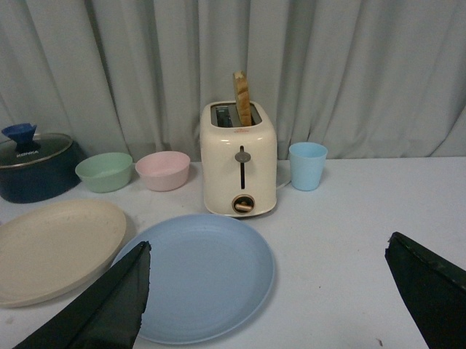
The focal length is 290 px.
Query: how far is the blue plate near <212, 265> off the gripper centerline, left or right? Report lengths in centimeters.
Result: Left by 3.9 cm.
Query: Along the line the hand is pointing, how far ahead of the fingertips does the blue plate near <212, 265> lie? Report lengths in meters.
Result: 0.231 m.
